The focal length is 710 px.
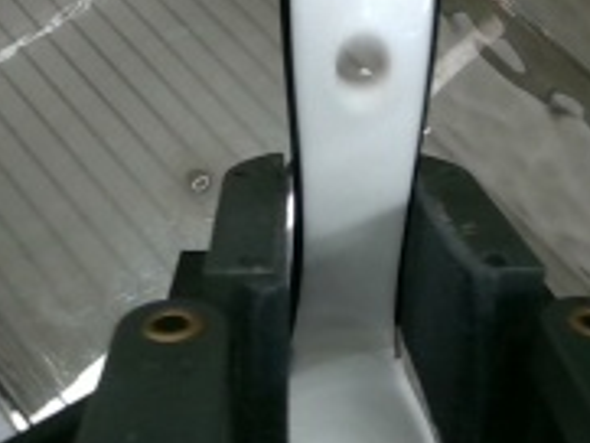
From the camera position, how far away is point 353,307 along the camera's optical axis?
0.094 m

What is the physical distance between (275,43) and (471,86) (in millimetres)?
76

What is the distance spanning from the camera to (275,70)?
251 millimetres

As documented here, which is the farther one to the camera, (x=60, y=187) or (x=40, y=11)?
(x=40, y=11)

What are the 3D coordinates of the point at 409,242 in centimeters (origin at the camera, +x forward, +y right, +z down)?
(9.3, 1.5, 0.3)

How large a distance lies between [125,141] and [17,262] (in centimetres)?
5.2

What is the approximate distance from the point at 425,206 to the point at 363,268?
12 millimetres

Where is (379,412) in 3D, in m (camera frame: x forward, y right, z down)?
(0.093, 0.011, 0.024)

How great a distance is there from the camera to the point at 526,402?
3.03 inches

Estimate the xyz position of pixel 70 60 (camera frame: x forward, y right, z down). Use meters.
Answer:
(0.245, -0.079, -0.057)

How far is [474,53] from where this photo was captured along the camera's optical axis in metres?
0.205

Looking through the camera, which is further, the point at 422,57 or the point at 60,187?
the point at 60,187

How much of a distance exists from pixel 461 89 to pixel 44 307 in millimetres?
146

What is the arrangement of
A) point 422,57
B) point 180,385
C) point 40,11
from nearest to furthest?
point 180,385 < point 422,57 < point 40,11

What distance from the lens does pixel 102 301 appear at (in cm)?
21.9

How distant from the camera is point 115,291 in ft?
0.723

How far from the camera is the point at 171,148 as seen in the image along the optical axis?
23.7 centimetres

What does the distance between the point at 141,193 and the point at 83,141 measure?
28 mm

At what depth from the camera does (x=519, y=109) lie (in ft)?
0.673

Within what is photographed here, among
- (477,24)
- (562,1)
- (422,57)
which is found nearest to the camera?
(422,57)

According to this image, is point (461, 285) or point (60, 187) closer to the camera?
point (461, 285)

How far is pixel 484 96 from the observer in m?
0.215
